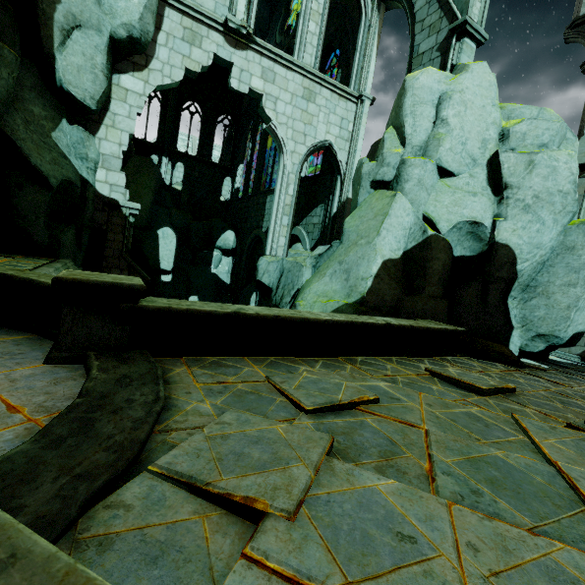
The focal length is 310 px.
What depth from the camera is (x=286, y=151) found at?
12.2 meters

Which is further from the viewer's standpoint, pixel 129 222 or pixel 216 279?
pixel 216 279

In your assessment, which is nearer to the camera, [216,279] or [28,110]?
[28,110]

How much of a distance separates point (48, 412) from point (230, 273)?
76.5ft

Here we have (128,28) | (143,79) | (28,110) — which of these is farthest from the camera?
(143,79)

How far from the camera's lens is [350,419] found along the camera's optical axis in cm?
336

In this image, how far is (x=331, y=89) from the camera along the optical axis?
12.8 m

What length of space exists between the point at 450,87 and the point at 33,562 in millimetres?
11616

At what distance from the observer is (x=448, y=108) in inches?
344

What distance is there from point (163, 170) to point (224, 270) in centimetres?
921

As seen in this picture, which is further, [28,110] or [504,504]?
[28,110]

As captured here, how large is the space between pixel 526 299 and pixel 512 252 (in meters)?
1.49

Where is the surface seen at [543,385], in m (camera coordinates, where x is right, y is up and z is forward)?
(5.03, -1.88, 6.41)

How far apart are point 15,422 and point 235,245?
22.8m

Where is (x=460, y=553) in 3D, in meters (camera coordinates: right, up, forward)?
(0.94, -1.46, 1.79)

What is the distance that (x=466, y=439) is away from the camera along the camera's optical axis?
3300mm

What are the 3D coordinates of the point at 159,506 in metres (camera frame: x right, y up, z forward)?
(-0.76, -1.22, 1.79)

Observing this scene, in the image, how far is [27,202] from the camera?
24.6ft

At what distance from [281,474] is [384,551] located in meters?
0.73

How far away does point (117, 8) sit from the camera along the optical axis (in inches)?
330

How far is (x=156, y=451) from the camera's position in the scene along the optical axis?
7.55ft

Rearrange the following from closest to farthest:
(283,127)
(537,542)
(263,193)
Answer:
1. (537,542)
2. (283,127)
3. (263,193)

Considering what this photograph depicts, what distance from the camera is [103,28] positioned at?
829 cm
